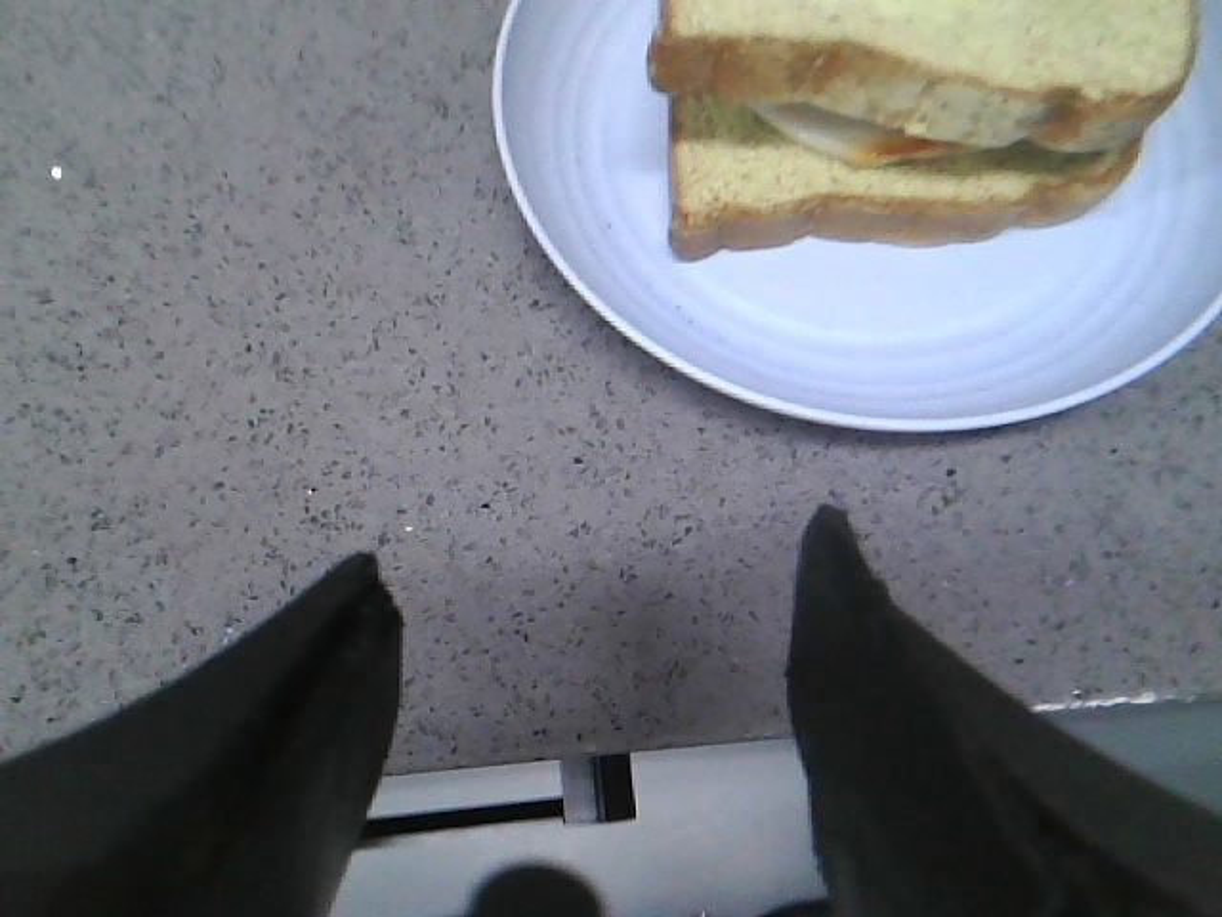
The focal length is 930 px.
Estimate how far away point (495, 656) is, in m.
0.244
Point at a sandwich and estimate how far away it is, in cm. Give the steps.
Pixel: (909, 123)
Endpoints: (671, 128), (1146, 128)
Apparent size = 1146 - 671 = 475 px
True size ≈ 12.6 cm
Depth = focal length · true size / apparent size = 930 · 12.6 / 475 = 24.7 cm
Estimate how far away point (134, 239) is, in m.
0.296
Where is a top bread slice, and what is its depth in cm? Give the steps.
Pixel: (1058, 75)
Endpoints: (652, 76), (1184, 76)
Apparent size = 1184 - 652 = 532 px
True size ≈ 13.6 cm
Depth = focal length · true size / apparent size = 930 · 13.6 / 532 = 23.8 cm
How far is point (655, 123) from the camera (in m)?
0.302
